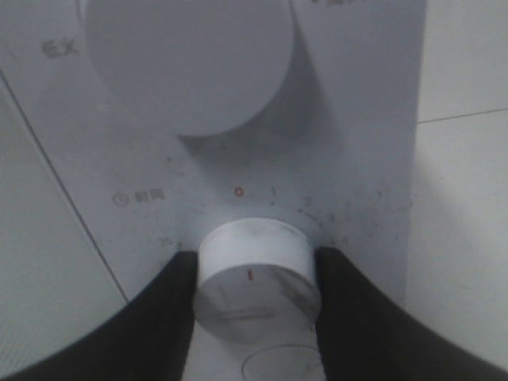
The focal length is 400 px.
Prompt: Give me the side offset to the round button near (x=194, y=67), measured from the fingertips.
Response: That's 0.5 inches left.

